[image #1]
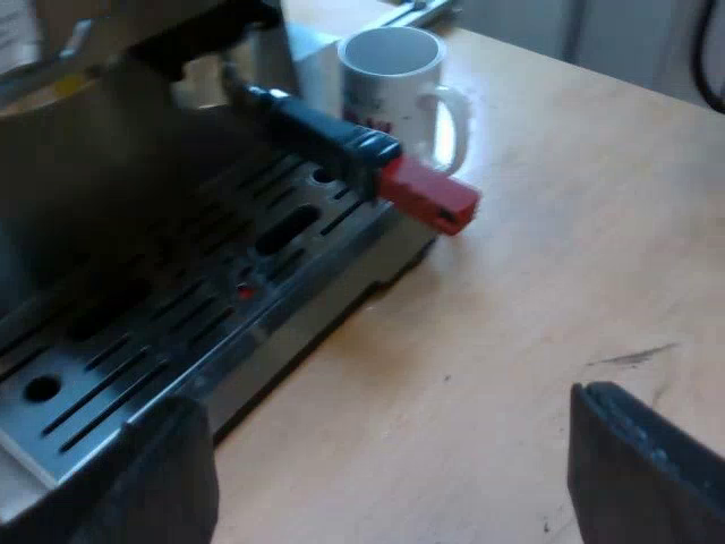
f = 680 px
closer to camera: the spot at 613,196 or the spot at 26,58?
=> In this photo, of the spot at 613,196 and the spot at 26,58, the one closer to the camera is the spot at 26,58.
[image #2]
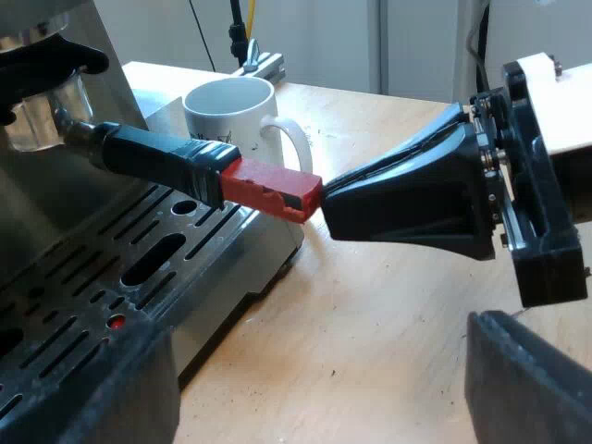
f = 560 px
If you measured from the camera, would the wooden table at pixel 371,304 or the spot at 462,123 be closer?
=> In the comparison between the wooden table at pixel 371,304 and the spot at 462,123, the closer to the camera is the spot at 462,123.
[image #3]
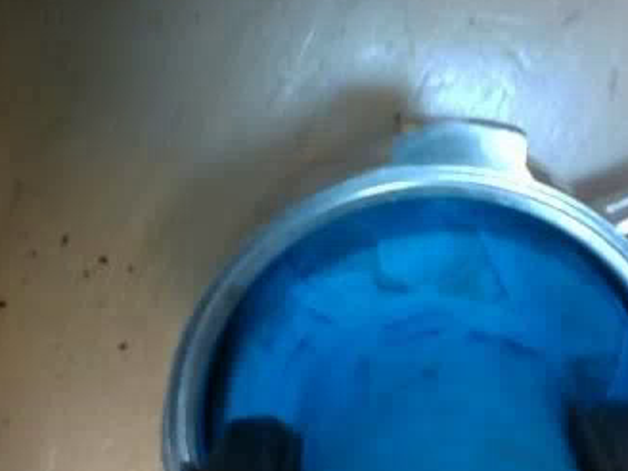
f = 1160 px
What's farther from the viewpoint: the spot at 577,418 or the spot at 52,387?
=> Of the spot at 577,418 and the spot at 52,387, the more distant from the viewpoint is the spot at 52,387.
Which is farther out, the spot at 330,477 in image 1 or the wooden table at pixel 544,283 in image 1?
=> Of the spot at 330,477 in image 1 and the wooden table at pixel 544,283 in image 1, the one with the larger depth is the wooden table at pixel 544,283 in image 1.
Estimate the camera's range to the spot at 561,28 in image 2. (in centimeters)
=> Judging by eye, the spot at 561,28 in image 2 is 109.8 cm from the camera.
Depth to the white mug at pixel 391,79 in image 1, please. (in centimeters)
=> The white mug at pixel 391,79 in image 1 has a depth from the camera of 50.2 cm.
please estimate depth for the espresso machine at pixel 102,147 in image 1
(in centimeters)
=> The z-distance from the camera to the espresso machine at pixel 102,147 in image 1 is 40.1 cm.
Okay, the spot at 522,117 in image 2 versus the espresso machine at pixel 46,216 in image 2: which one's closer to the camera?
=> Between the spot at 522,117 in image 2 and the espresso machine at pixel 46,216 in image 2, the lens is nearest to the spot at 522,117 in image 2.
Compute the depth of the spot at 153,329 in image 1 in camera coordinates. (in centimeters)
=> The range from the camera to the spot at 153,329 in image 1 is 38.5 cm.
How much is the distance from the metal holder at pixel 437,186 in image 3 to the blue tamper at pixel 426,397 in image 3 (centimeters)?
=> The metal holder at pixel 437,186 in image 3 and the blue tamper at pixel 426,397 in image 3 sit about 2.7 cm from each other.
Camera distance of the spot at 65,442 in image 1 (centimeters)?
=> Looking through the camera, the spot at 65,442 in image 1 is about 33.6 cm away.
